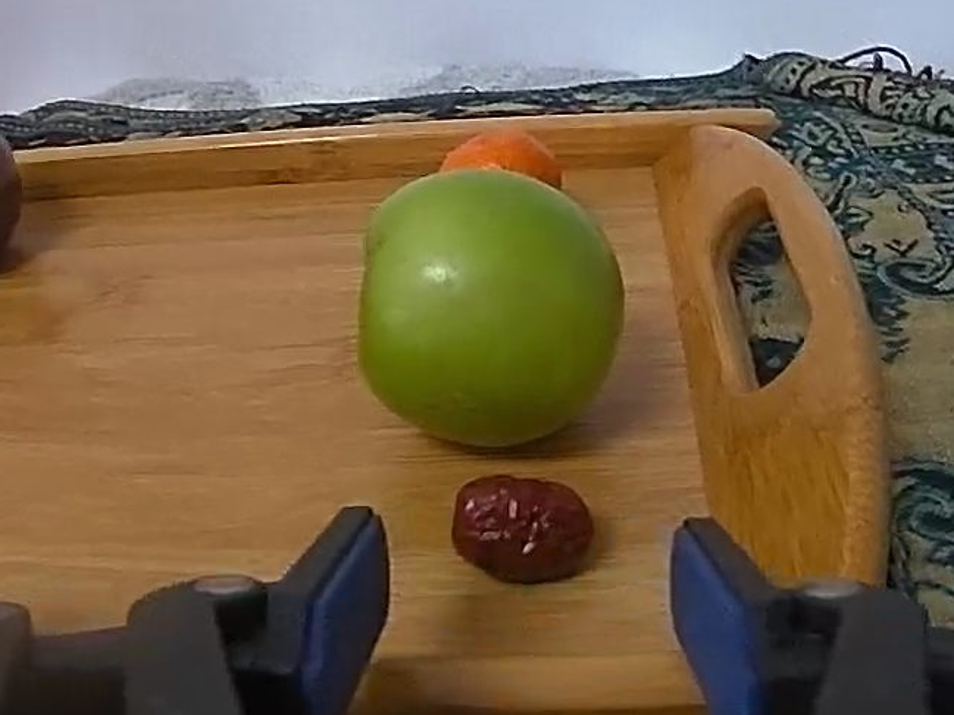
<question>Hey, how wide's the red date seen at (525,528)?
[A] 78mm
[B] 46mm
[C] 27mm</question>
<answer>[C] 27mm</answer>
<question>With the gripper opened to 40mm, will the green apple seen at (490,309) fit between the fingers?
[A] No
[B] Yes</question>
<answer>[A] No</answer>
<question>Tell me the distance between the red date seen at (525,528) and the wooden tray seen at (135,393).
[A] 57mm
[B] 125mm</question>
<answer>[B] 125mm</answer>
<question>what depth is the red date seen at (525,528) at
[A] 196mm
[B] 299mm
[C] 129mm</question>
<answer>[A] 196mm</answer>
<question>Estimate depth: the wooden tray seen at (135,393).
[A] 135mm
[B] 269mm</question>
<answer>[B] 269mm</answer>
